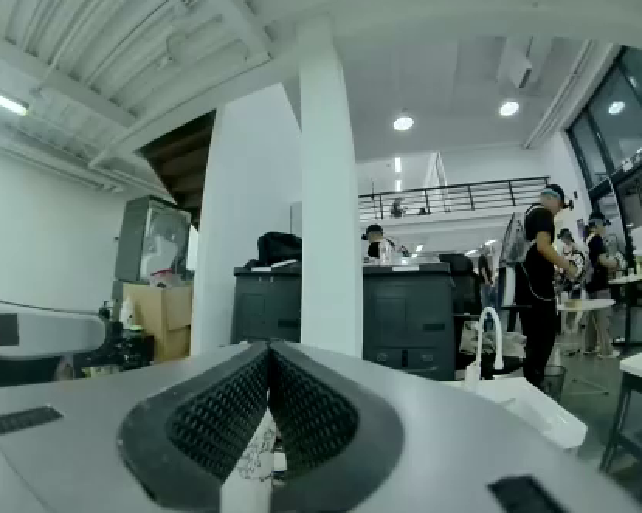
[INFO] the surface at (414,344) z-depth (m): 1.16
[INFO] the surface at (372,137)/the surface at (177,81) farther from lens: surface at (372,137)
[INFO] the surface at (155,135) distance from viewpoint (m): 1.75
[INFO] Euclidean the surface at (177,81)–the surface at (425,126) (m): 5.54
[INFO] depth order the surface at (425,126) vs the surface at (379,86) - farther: surface at (425,126)
